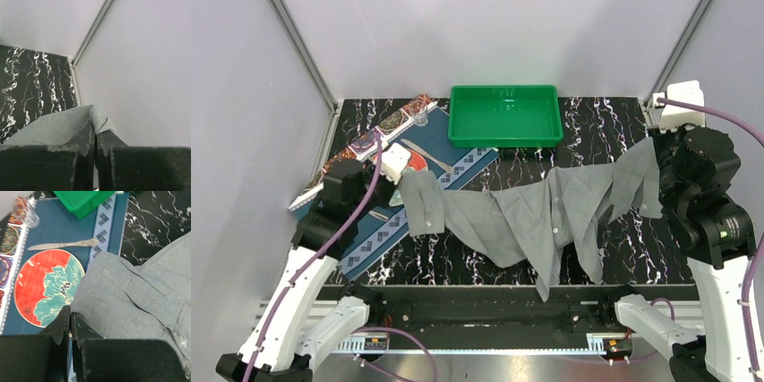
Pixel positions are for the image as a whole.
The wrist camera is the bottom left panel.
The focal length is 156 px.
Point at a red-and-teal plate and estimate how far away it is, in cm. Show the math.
Position in the image: (45, 286)
Endpoints: (28, 322), (62, 250)
Size in pixels = sqrt((62 - 28)**2 + (322 - 250)**2) = 80 px
Real size ~ 21.6 cm
Depth = focal length * real size / size in pixels = 156 * 21.6 / 80 = 42.1 cm
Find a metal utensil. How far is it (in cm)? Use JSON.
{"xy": [61, 244], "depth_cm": 46.6}
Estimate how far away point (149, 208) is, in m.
0.407
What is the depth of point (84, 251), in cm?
43.6
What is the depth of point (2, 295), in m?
0.496
